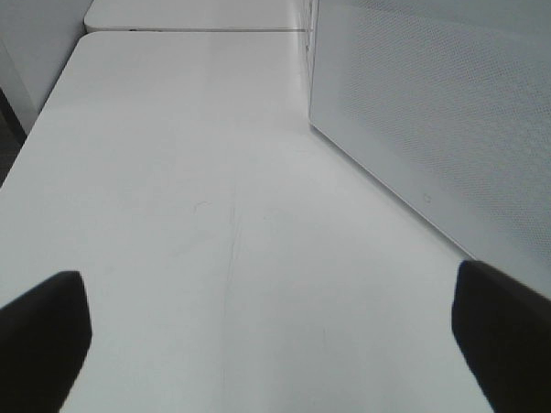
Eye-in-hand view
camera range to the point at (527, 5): 270 millimeters
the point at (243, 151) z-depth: 524 millimeters
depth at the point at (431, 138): 386 millimeters
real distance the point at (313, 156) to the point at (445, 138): 174 millimeters
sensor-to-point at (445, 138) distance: 373 millimeters
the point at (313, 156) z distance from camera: 517 millimeters
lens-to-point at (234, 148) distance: 527 millimeters
